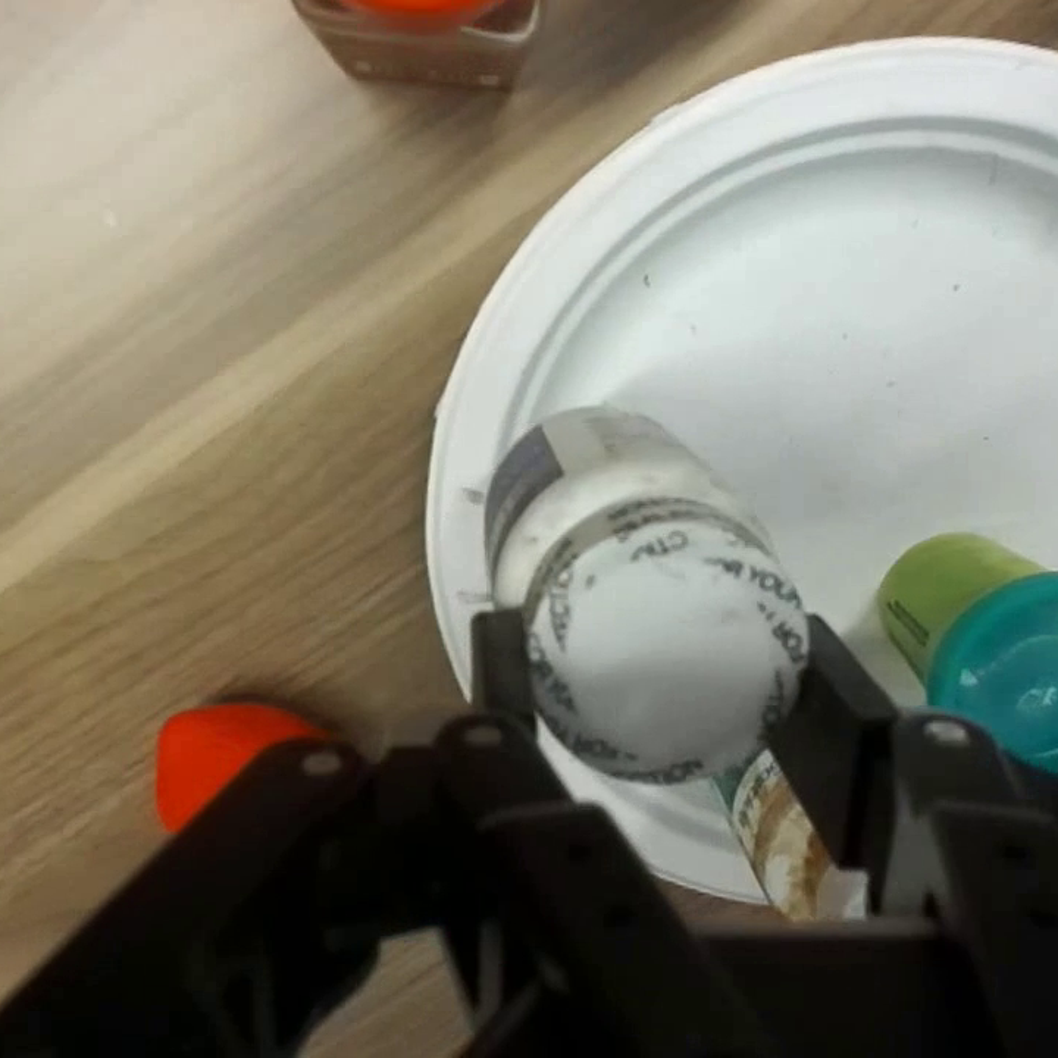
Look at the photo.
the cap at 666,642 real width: 3.9 centimetres.
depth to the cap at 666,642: 15.0 centimetres.
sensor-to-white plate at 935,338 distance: 26.5 centimetres.
